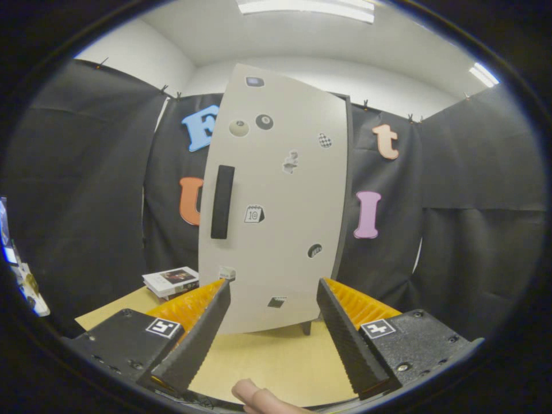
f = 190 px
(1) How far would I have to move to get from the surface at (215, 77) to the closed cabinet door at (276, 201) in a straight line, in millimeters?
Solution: 1941 mm
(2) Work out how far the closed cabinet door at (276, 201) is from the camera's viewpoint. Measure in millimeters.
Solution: 394 mm
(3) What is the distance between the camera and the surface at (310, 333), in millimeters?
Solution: 548 mm
